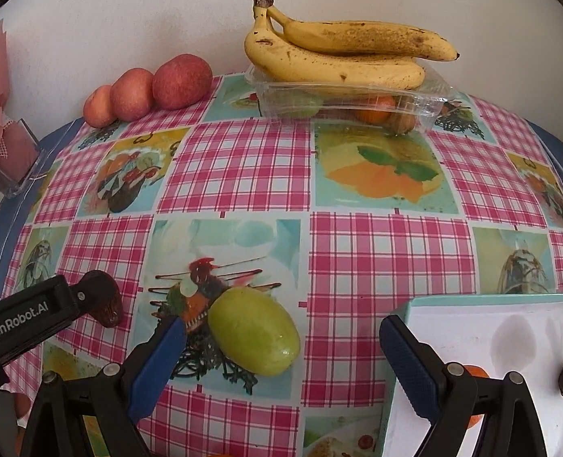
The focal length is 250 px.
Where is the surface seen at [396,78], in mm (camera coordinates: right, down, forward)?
(95, -128, 164)

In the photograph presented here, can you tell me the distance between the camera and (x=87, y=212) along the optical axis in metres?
0.196

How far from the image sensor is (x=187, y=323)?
140 millimetres

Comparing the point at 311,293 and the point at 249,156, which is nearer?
the point at 311,293

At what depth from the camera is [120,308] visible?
0.139 metres

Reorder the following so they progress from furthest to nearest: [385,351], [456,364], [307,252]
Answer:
[307,252] → [385,351] → [456,364]

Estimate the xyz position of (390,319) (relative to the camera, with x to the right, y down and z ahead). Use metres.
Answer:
(0.048, 0.039, 0.097)

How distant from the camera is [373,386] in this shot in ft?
0.364

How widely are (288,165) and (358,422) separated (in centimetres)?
18.1

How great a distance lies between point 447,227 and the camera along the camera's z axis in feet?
0.484

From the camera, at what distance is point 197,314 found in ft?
0.465

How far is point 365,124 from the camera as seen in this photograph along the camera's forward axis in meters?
0.212

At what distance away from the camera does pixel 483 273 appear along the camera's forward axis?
130 millimetres

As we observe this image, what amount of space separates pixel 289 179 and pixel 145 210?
12.0 cm

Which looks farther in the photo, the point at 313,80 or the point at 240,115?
the point at 240,115

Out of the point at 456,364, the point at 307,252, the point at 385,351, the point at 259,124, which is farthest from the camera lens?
the point at 259,124

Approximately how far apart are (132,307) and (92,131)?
0.330 m

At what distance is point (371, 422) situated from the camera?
0.328ft

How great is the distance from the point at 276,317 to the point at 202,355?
0.060m

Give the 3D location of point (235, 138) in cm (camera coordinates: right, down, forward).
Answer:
(-4.2, -8.3, 21.6)

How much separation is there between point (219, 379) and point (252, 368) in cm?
3.3

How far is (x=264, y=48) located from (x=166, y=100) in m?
0.148

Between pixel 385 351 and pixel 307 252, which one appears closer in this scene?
pixel 385 351
